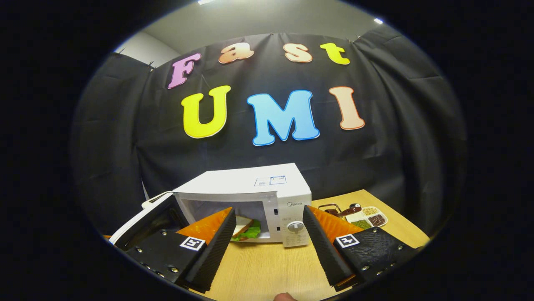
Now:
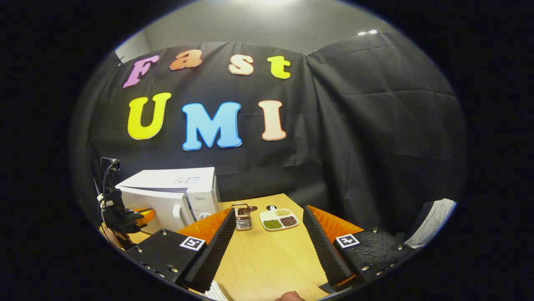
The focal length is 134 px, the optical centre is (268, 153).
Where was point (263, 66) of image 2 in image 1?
[318, 53]
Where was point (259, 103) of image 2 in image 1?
[330, 90]
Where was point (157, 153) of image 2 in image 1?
[221, 152]
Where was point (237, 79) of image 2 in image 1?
[298, 67]
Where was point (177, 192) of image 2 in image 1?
[264, 198]
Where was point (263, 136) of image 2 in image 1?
[342, 125]
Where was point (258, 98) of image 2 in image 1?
[327, 85]
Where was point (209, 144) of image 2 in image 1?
[284, 138]
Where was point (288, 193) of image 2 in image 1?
[368, 189]
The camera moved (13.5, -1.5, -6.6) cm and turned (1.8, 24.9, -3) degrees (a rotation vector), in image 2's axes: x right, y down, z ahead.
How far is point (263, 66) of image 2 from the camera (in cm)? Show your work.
Match in image 1: (318, 53)
Lens distortion: too large to triangulate
Depth by eye ≈ 82.2 cm
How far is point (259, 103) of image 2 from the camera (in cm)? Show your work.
Match in image 1: (330, 90)
Lens distortion: too large to triangulate
Depth by eye ≈ 80.3 cm
